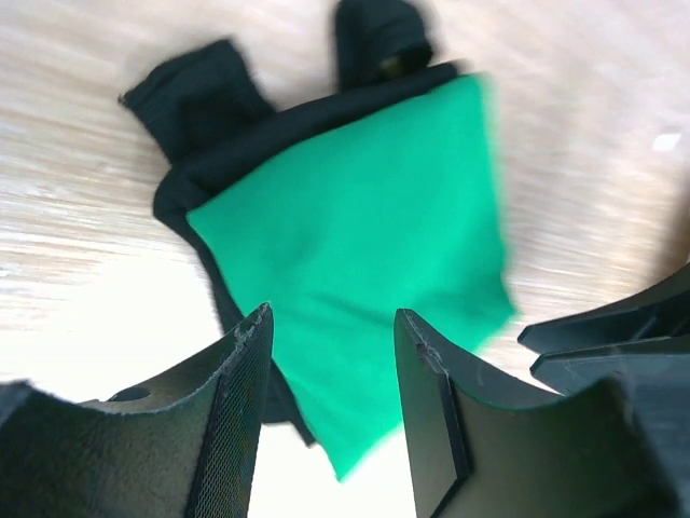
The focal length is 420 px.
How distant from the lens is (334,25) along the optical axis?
0.768ft

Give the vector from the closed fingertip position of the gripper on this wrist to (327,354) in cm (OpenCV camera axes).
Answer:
(-0.7, 3.3, 8.2)

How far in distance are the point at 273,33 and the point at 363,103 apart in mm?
62

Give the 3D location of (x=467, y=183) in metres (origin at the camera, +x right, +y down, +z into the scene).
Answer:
(0.064, -0.041, 0.225)

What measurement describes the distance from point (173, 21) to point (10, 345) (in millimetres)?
172

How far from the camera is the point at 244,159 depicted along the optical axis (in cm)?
20.0

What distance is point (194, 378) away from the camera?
8.4 centimetres

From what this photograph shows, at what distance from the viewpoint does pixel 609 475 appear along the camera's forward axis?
38 millimetres

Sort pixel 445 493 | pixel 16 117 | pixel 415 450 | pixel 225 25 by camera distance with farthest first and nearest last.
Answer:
pixel 225 25 → pixel 16 117 → pixel 415 450 → pixel 445 493

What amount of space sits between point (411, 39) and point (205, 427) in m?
0.218

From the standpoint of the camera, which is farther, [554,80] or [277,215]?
[554,80]

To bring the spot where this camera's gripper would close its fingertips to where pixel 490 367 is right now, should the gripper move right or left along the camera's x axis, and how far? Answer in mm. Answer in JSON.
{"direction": "right", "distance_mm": 34}

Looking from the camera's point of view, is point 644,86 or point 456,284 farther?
point 644,86

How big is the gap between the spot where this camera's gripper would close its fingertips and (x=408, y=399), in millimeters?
42

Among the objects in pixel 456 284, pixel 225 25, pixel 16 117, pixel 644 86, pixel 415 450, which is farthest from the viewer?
pixel 644 86

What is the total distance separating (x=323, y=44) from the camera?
23.5 cm

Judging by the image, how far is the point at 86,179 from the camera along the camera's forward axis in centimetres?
19.7

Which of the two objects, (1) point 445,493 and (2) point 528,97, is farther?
(2) point 528,97

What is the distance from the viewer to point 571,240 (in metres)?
0.396

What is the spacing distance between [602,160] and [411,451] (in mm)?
378

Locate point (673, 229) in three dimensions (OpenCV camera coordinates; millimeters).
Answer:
(380, -37, 486)

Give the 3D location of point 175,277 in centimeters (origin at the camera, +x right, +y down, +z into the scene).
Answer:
(-9.3, 0.9, 22.9)

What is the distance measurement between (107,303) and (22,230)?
0.165 ft

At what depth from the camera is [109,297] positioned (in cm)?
21.5

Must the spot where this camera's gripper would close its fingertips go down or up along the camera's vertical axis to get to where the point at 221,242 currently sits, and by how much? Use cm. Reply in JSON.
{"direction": "up", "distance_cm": 2.7}

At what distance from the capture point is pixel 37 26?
17.5 centimetres

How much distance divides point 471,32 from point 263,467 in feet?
1.074
